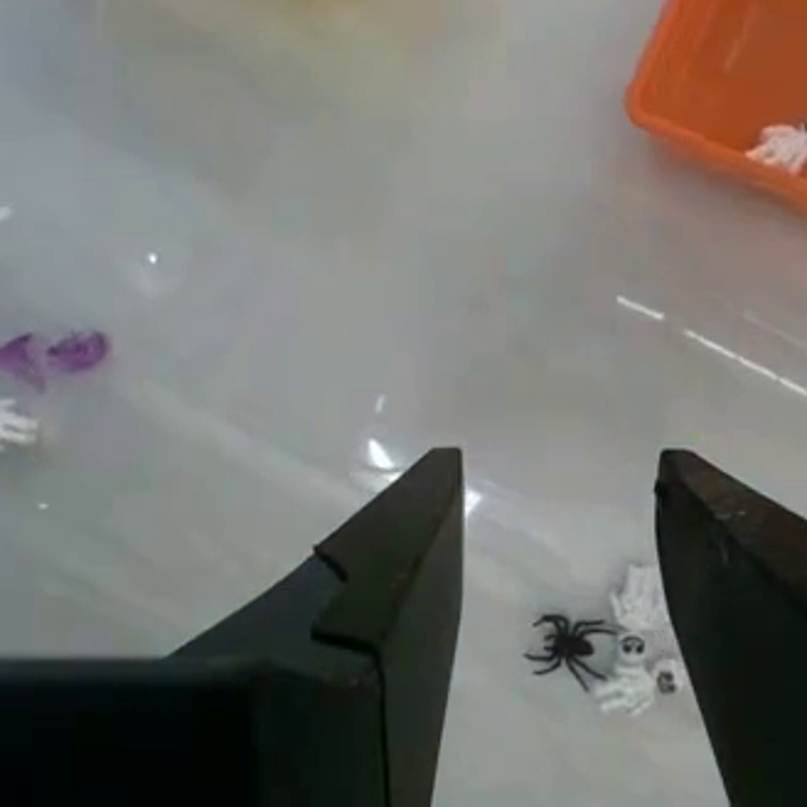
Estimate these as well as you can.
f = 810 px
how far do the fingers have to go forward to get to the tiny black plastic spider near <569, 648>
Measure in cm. 15.4 cm
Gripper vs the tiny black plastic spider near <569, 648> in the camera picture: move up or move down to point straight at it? down
